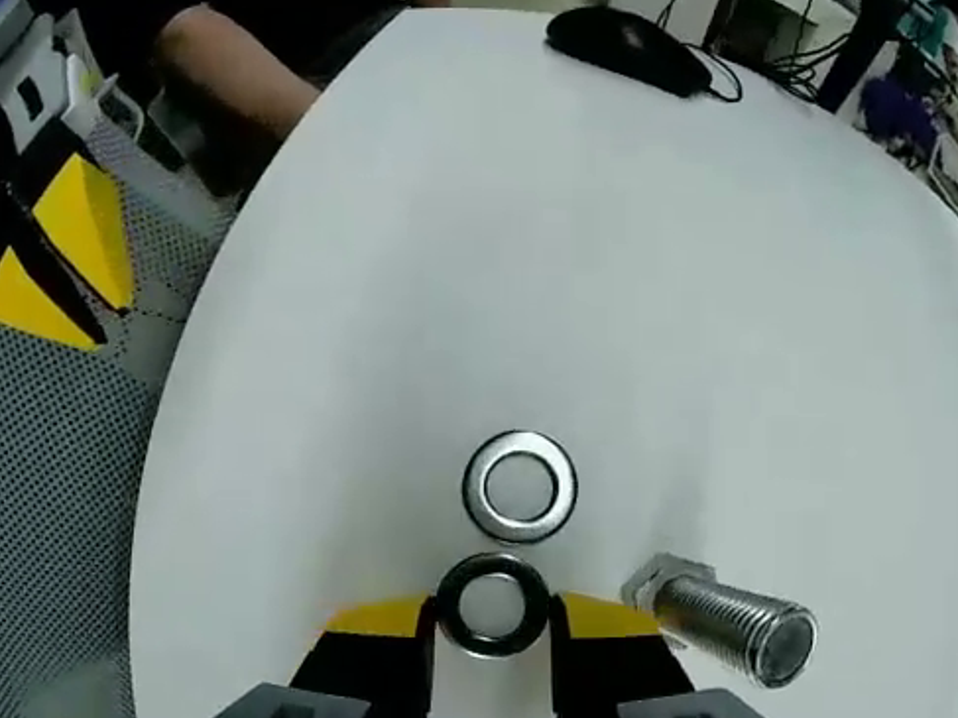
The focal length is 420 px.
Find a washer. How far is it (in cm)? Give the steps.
Pixel: (512, 530)
Edges: (470, 462), (570, 512)
Size in pixels = √((570 − 470)² + (512 − 462)²) = 112 px
True size ≈ 3.6 cm
Depth = focal length × true size ÷ size in pixels = 420 × 3.6 ÷ 112 = 13.5 cm
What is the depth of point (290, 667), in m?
0.118
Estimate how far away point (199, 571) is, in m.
0.127
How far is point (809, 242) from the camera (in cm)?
15.3
